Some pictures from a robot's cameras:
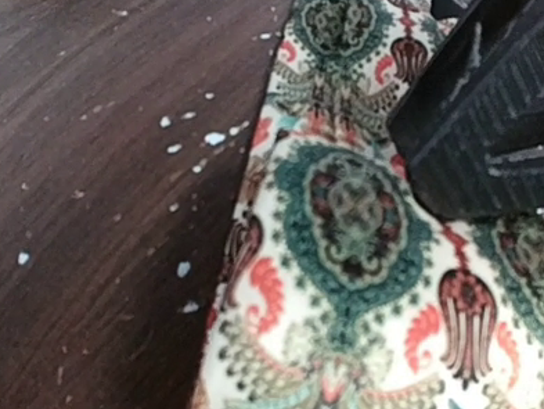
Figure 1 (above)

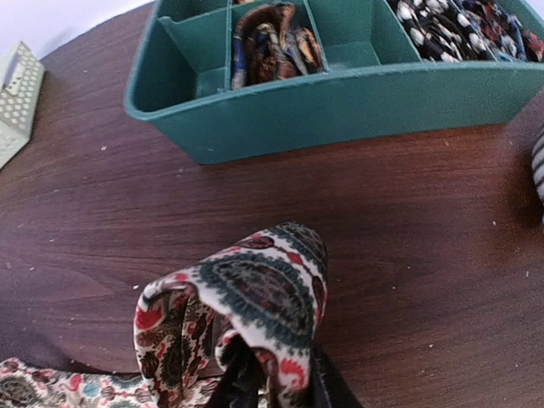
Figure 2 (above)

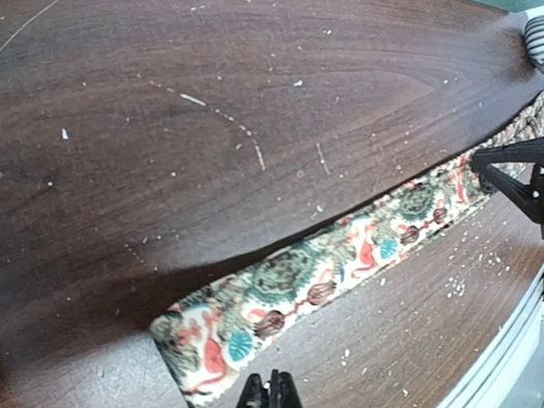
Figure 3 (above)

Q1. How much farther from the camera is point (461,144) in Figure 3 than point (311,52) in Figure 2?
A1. 10cm

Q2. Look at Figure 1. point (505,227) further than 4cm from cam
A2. yes

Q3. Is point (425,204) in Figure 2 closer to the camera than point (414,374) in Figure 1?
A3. no

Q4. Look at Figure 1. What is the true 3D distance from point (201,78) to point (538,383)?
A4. approximately 12cm

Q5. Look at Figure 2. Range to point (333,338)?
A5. approximately 17cm

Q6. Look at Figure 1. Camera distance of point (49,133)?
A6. approximately 12cm

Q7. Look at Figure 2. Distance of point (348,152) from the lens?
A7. approximately 21cm

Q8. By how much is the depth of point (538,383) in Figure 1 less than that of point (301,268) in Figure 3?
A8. 10cm

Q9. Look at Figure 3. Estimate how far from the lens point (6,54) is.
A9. approximately 10cm

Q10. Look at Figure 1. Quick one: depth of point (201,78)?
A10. approximately 14cm

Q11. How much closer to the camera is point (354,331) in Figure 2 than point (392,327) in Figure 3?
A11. 4cm

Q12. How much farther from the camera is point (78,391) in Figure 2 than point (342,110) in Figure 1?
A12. 3cm

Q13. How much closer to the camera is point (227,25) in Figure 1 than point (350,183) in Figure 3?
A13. 3cm

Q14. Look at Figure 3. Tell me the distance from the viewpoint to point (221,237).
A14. approximately 15cm

